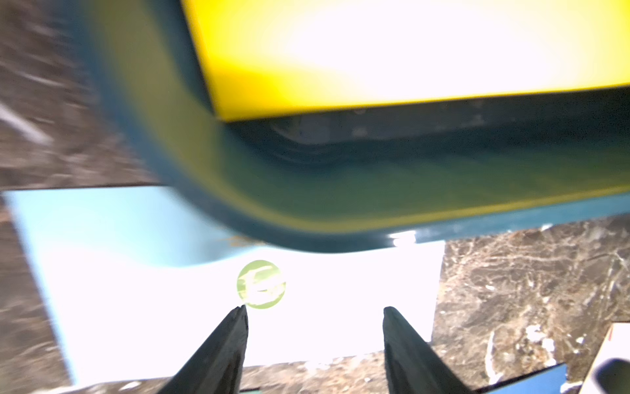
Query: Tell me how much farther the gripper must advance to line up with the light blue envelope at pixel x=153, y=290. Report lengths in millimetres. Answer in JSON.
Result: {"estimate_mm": 22}
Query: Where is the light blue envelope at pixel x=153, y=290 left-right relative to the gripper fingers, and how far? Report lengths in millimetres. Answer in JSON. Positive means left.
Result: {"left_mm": 85}
